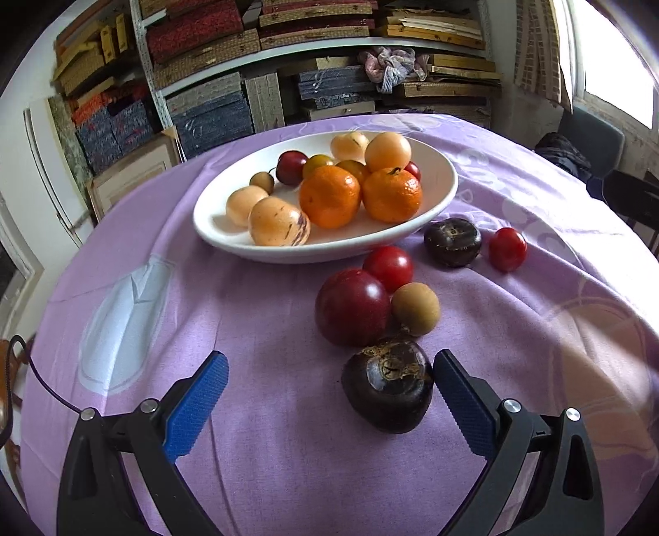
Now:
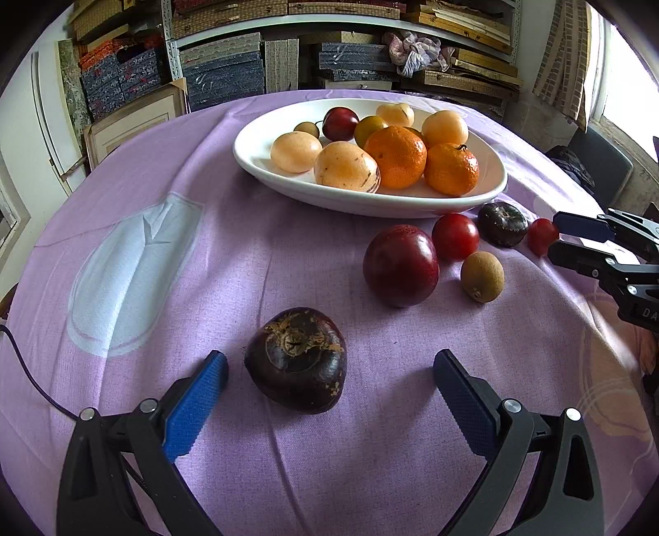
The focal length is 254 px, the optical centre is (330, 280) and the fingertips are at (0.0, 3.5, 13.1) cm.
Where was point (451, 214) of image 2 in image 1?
[380, 248]
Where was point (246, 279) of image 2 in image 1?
[203, 331]
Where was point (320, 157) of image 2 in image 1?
[250, 216]
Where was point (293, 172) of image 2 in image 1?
[244, 227]
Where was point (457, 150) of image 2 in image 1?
[390, 175]
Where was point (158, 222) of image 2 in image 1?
[143, 282]
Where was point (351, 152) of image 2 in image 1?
[271, 208]
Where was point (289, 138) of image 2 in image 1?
[236, 196]
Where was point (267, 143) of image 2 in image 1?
[229, 198]
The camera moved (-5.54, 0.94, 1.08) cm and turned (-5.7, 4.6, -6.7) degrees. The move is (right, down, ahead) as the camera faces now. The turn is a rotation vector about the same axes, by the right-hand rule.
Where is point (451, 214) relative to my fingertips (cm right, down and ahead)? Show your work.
In image 1: (380, 248)
Lens distortion: too large to triangulate
Estimated depth ≈ 14.0 cm
Right of the camera ≈ 7.4 cm
Down from the camera ≈ -4.1 cm
From the fingertips = (right, down, depth) − fingertips = (7.4, -4.1, 14.0) − (0.0, 3.5, 13.1) = (7.4, -7.6, 0.9) cm
Would closing now pinch that exact spot? no
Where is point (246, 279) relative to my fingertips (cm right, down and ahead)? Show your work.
In image 1: (203, 331)
Lens distortion: too large to triangulate
Estimated depth ≈ 14.2 cm
Right of the camera ≈ -4.9 cm
Down from the camera ≈ -0.1 cm
From the fingertips = (right, down, depth) − fingertips = (-4.9, -0.1, 14.2) − (0.0, 3.5, 13.1) = (-4.9, -3.6, 1.1) cm
Would closing now pinch that exact spot? no
